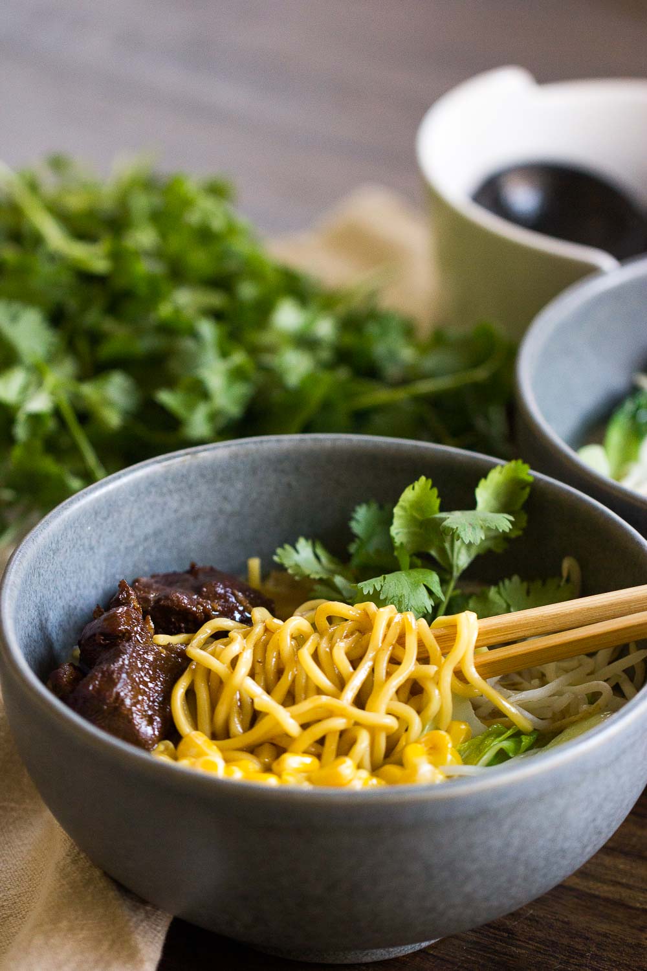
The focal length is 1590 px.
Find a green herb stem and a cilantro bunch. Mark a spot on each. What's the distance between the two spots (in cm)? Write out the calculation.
Green herb stem: pixel (427, 384), depth ≈ 49.5 cm
Cilantro bunch: pixel (429, 551), depth ≈ 38.1 cm
Difference in the image plane ≈ 4.7 cm
Depth difference = 49.5 - 38.1 = 11.4 cm
Total distance = √(difference in the image plane² + depth difference²) = √(4.7² + 11.4²) = 12.3 cm
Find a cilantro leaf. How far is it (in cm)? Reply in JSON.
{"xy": [520, 595], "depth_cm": 38.3}
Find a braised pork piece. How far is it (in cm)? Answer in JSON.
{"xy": [133, 656], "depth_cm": 34.7}
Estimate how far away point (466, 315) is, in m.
0.53
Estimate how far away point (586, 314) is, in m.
0.47
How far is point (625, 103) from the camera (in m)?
0.57
